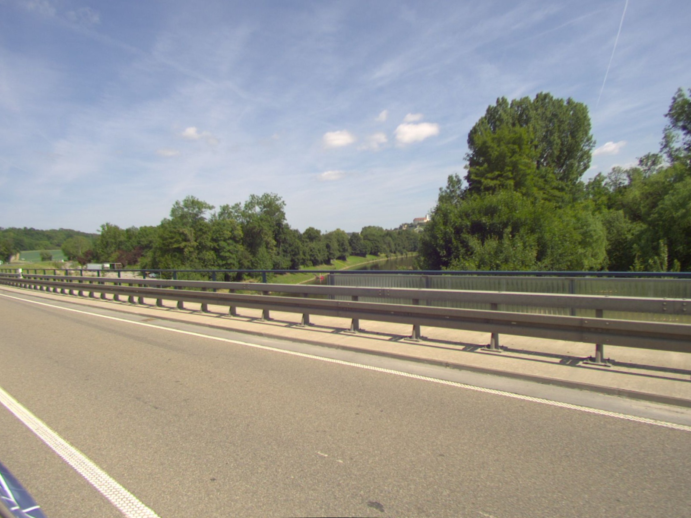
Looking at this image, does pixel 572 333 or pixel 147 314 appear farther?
pixel 147 314

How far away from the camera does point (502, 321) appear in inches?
234

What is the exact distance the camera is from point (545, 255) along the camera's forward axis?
26.0 meters

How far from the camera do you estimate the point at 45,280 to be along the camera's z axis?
2176cm

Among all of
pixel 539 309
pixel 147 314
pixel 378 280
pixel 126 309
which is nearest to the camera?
pixel 539 309

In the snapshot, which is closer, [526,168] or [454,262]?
[454,262]

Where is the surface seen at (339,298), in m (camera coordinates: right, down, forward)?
(-0.13, 0.85, 9.43)

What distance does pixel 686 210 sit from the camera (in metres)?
35.5

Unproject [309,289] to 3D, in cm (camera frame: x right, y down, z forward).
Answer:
(-73, 60, 866)

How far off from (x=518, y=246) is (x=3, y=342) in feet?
74.1

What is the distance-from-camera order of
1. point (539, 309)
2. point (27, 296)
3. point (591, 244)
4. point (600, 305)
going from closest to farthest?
point (600, 305) → point (539, 309) → point (27, 296) → point (591, 244)

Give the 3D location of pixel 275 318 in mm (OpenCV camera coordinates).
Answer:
(-1632, 1348, 9996)

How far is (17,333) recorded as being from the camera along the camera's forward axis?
9.49m

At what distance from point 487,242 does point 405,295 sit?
1798 centimetres

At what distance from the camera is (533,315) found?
5.64 metres

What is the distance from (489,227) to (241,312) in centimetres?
1864

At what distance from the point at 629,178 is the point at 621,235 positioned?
777 cm

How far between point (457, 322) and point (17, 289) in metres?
29.6

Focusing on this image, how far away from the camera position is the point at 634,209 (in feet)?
149

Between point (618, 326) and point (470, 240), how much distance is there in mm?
21612

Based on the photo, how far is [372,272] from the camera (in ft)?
29.0

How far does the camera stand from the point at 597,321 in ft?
17.0

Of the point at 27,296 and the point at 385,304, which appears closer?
the point at 385,304
